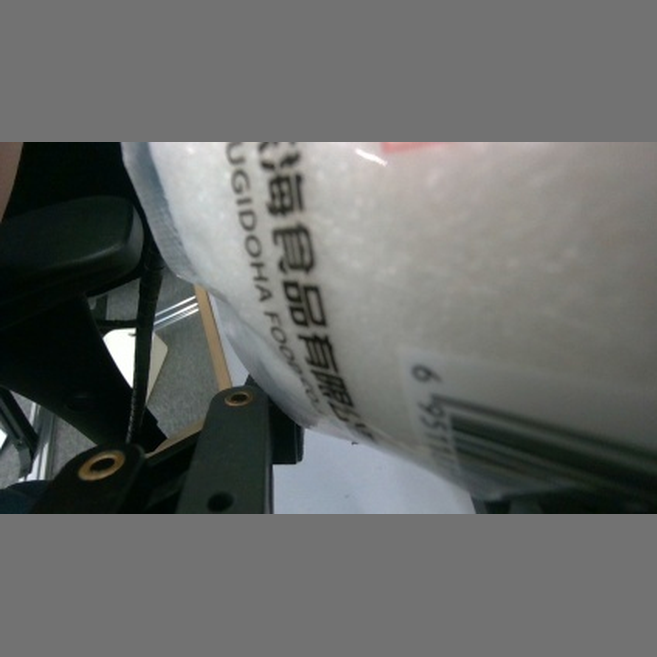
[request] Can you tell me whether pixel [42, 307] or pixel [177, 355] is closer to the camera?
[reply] Pixel [42, 307]
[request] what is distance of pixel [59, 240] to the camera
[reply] 0.200 meters
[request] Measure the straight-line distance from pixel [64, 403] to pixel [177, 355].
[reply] 0.865 meters
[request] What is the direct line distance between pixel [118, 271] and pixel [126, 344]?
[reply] 1.035 meters
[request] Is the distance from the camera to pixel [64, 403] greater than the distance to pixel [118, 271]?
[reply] Yes
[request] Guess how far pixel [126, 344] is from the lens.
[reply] 1.085 meters
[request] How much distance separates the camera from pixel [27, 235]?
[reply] 0.202 meters
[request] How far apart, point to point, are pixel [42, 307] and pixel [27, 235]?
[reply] 0.047 meters
